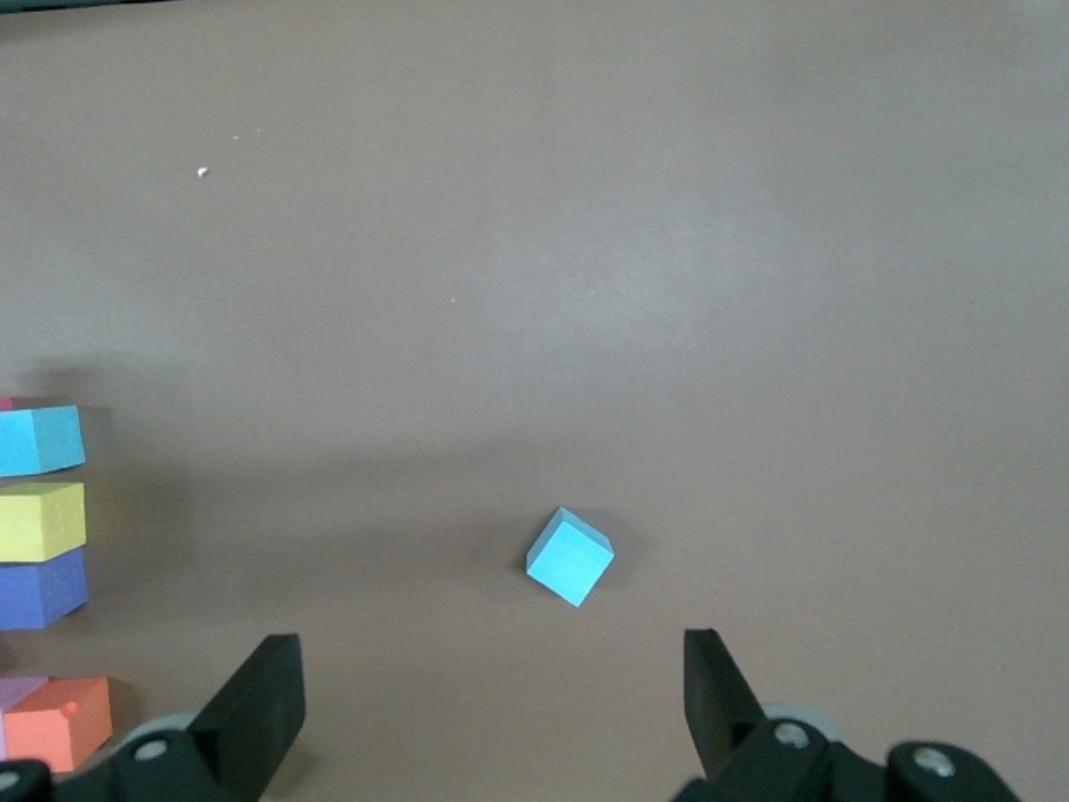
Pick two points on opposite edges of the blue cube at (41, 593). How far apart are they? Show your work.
True size ≈ 6.0 cm
Edge pixels: (38, 563), (46, 626)
Size in pixels = √((46 - 38)² + (626 - 563)²) = 64 px
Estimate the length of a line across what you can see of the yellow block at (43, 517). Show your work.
True size ≈ 7.1 cm
Edge pixels: (43, 483), (43, 560)
Size in pixels = 560 - 483 = 77 px
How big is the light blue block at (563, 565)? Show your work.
True size ≈ 6.8 cm
Edge pixels: (548, 587), (590, 526)
Size in pixels = √((590 - 548)² + (587 - 526)²) = 74 px
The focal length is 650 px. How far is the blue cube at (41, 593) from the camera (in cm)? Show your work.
Distance from the camera = focal length · true size / size in pixels = 650 · 6.0 / 64 = 60.9 cm
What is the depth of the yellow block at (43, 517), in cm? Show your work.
Distance from the camera = focal length · true size / size in pixels = 650 · 7.1 / 77 = 59.9 cm
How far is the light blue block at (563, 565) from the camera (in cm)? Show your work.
Distance from the camera = focal length · true size / size in pixels = 650 · 6.8 / 74 = 59.7 cm
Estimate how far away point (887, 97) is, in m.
0.627
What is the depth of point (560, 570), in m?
0.600
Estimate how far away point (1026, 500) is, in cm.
65.9
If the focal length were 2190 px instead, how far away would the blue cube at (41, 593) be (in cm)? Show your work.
Distance from the camera = focal length · true size / size in pixels = 2190 · 6.0 / 64 = 205.3 cm
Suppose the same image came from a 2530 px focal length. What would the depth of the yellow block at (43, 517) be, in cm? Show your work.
Distance from the camera = focal length · true size / size in pixels = 2530 · 7.1 / 77 = 233.3 cm
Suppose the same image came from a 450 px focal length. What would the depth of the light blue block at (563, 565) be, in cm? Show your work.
Distance from the camera = focal length · true size / size in pixels = 450 · 6.8 / 74 = 41.4 cm
